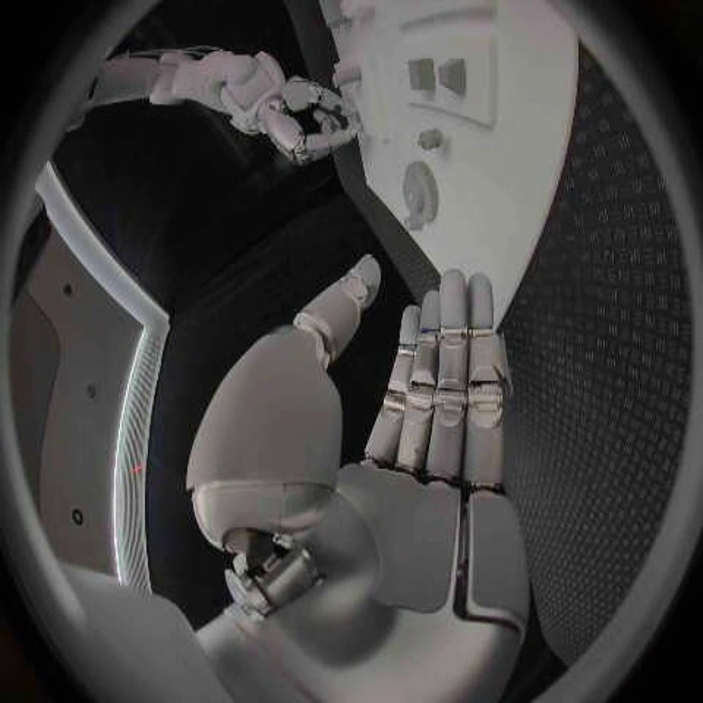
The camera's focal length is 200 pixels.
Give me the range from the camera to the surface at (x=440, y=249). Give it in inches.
From the lens, the surface at (x=440, y=249) is about 9.1 in away.
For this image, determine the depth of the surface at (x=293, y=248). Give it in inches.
From the viewpoint of this photo, the surface at (x=293, y=248) is 61.0 in away.
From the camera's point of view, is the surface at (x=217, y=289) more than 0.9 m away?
yes
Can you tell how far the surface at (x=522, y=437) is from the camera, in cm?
The surface at (x=522, y=437) has a depth from the camera of 17.6 cm.
